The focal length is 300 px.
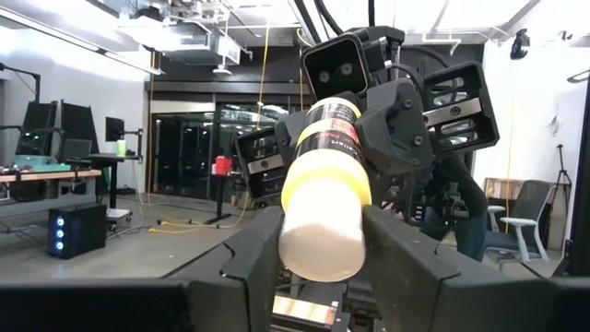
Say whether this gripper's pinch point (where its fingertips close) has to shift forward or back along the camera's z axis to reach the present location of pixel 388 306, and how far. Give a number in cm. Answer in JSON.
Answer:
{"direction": "back", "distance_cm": 2.9}

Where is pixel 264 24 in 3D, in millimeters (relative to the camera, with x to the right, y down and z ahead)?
(-489, -2158, 4435)

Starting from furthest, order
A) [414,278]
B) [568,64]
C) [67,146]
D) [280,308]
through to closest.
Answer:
1. [568,64]
2. [67,146]
3. [280,308]
4. [414,278]

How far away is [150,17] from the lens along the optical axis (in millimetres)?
4014

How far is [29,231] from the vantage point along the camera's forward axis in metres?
3.640

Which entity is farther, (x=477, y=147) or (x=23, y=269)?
(x=23, y=269)

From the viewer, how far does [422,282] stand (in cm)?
6.4

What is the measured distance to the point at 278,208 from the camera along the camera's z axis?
101mm

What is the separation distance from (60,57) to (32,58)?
341 millimetres

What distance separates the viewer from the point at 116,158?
399.3 centimetres

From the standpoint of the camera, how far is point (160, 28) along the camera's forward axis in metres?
4.484

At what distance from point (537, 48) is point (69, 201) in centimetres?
632.5

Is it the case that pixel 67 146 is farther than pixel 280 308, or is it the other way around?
pixel 67 146

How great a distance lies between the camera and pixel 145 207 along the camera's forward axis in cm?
570.4

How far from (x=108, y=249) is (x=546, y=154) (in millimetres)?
5866

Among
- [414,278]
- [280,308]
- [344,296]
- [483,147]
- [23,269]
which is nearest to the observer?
[414,278]

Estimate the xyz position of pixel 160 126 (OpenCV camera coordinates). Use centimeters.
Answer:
(-272.0, -84.6, 594.5)

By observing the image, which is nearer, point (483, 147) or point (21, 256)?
point (483, 147)

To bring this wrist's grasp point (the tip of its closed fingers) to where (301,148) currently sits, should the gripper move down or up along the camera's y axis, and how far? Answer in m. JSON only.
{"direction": "up", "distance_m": 0.027}

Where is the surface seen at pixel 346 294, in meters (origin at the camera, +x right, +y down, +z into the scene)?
(0.099, 0.253, 0.599)

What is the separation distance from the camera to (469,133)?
0.667ft

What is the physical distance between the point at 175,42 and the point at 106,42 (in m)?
1.246

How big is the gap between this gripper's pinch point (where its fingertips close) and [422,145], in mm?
112

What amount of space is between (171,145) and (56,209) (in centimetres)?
291.9

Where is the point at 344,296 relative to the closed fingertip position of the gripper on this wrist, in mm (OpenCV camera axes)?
(86, 239, 494)

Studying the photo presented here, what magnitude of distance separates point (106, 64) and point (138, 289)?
6.421 meters

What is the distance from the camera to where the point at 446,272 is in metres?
0.060
